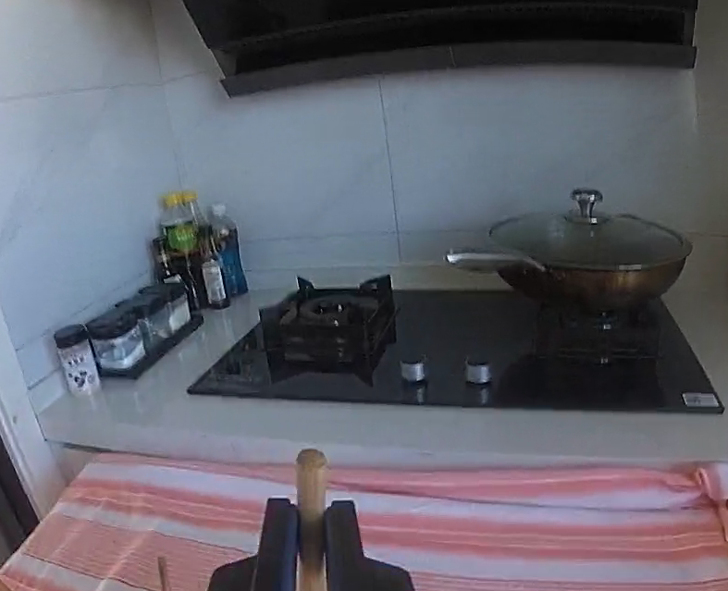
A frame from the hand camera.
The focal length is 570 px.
Which one's nearer, the spot at (15, 76) or the spot at (716, 102)?
Answer: The spot at (15, 76).
What is the distance between the camera and the spot at (488, 60)?
Answer: Around 93.1 cm.
Depth check: is the spot at (578, 313) in front of the spot at (444, 56) from the camera's point of view?
Answer: Yes.
Please compare the spot at (533, 476) and the spot at (722, 64) and say which is nearer to the camera.
Answer: The spot at (533, 476).
how far the spot at (578, 313) from the spot at (488, 60)
Answer: Around 47.2 cm.
